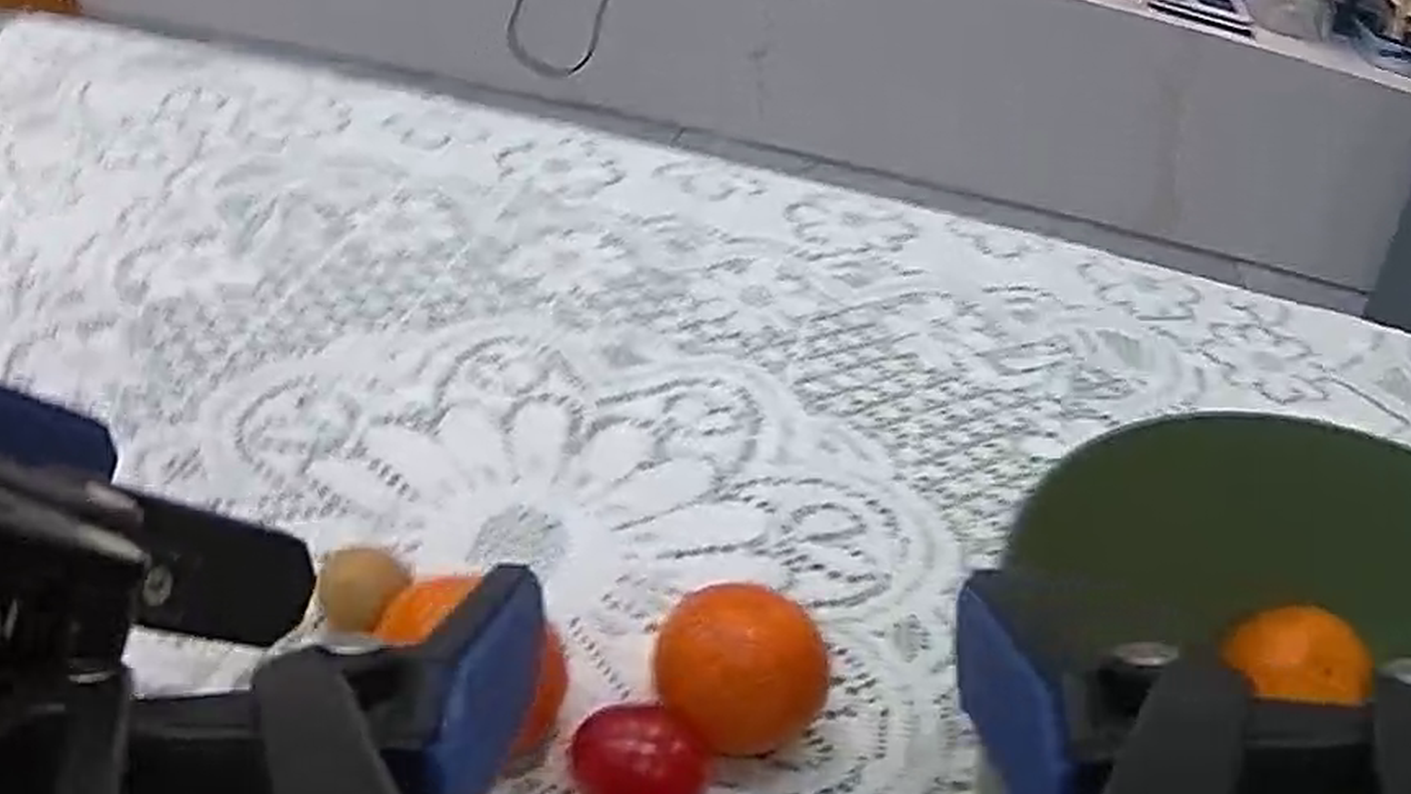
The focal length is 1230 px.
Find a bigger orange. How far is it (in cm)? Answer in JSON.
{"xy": [740, 660], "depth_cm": 27.6}
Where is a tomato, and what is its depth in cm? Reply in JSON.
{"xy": [631, 757], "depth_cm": 25.8}
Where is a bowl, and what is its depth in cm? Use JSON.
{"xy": [1203, 513], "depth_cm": 30.8}
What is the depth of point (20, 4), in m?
1.691
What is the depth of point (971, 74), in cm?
158.6
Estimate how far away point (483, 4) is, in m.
1.675
